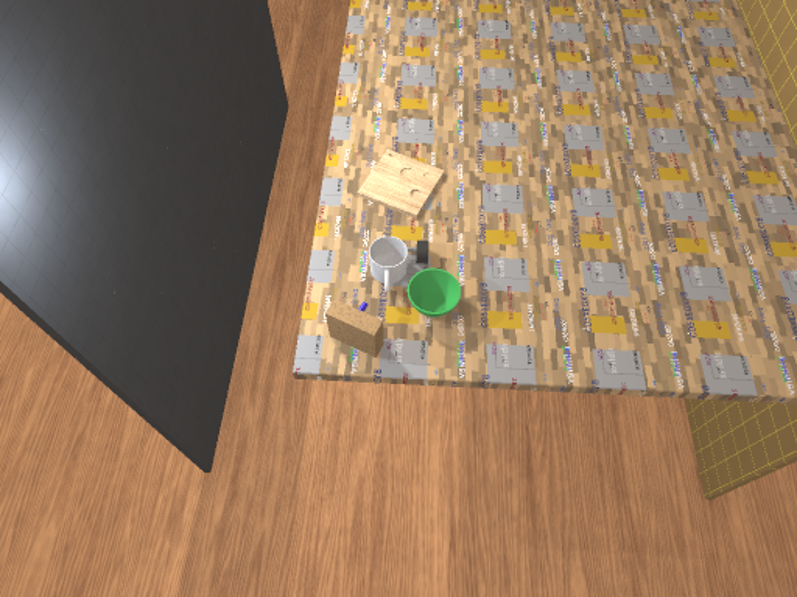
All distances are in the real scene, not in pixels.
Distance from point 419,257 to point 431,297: 8.4 cm
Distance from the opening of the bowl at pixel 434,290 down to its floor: 5.0 cm
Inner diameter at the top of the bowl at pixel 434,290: 9.2 cm
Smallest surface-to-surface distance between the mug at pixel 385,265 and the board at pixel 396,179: 10.1 cm
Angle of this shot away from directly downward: 31°
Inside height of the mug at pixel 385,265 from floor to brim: 5.2 cm
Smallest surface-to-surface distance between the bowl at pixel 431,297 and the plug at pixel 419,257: 4.5 cm
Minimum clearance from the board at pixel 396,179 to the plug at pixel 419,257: 7.4 cm
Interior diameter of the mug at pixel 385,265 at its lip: 7.0 cm
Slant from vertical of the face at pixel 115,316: 0°
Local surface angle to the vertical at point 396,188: 90°
